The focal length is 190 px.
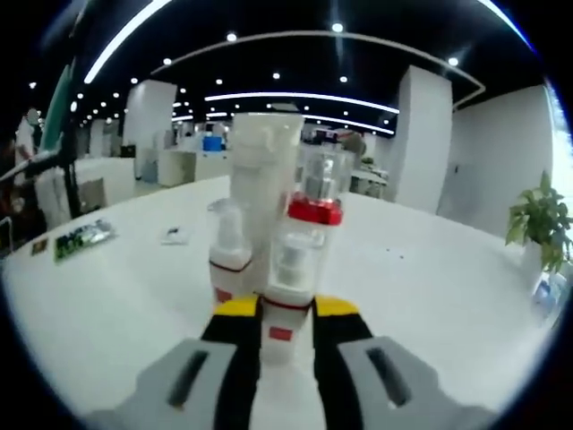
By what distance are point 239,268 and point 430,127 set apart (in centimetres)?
269.4

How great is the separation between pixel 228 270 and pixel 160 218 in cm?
33.0

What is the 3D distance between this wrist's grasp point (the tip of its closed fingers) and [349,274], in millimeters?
158

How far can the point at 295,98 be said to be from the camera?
4.874 m

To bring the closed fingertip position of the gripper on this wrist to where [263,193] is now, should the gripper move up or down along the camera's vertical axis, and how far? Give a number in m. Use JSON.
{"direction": "up", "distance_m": 0.069}

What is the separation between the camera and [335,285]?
0.233 meters

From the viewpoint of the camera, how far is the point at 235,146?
5.33 inches

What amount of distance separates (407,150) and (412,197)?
0.610 metres

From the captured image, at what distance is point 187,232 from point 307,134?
18.008ft

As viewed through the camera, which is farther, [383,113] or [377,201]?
[383,113]

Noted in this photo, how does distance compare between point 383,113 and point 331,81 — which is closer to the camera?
point 331,81

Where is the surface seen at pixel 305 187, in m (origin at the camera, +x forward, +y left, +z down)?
(0.124, -0.013, -0.017)

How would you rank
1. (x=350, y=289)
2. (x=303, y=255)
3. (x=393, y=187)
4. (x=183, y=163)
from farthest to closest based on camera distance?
1. (x=183, y=163)
2. (x=393, y=187)
3. (x=350, y=289)
4. (x=303, y=255)

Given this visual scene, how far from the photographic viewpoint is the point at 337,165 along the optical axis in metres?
0.118

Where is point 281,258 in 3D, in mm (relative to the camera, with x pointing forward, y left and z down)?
(98, 3, 24)

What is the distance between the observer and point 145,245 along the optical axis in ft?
0.802

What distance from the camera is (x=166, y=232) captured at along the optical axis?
0.296 metres

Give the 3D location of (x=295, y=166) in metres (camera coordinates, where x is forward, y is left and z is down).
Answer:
(0.130, -0.006, -0.033)

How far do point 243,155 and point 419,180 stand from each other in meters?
2.564

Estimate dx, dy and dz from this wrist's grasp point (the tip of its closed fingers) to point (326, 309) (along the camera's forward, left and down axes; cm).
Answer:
(-4.4, -0.9, -0.7)

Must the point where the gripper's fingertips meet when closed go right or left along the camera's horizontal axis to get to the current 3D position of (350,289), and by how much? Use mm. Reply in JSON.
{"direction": "right", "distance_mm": 74}

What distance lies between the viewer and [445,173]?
1779mm

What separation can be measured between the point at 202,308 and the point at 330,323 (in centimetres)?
15.3

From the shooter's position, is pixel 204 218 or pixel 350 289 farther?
pixel 204 218

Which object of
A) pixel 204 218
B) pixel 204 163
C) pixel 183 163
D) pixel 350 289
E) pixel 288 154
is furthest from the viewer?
pixel 183 163

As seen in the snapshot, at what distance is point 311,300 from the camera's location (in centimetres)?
10.1

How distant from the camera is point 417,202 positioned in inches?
80.72
